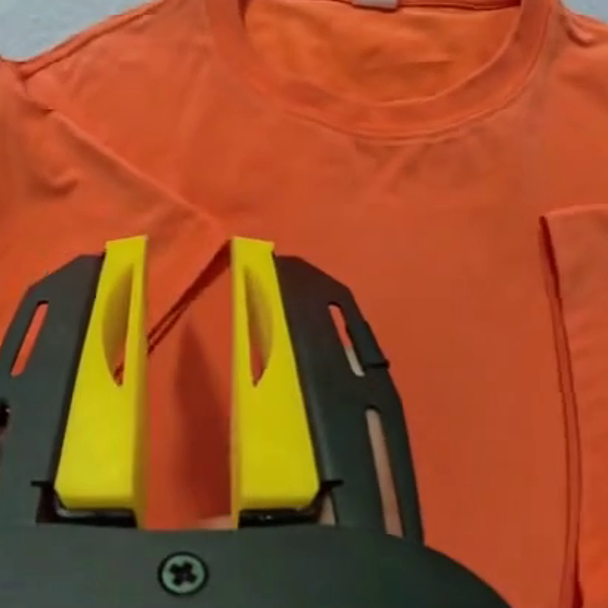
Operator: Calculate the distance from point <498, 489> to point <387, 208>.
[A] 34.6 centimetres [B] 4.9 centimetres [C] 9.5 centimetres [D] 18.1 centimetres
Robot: D
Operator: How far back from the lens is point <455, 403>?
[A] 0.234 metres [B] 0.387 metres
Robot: A
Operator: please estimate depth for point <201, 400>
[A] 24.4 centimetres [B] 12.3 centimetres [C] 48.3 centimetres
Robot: A
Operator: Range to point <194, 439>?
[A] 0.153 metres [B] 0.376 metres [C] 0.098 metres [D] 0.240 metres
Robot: D
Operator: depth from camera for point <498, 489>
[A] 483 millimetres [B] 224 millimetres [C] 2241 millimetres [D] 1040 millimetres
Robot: B
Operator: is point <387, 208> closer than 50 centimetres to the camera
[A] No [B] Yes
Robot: B
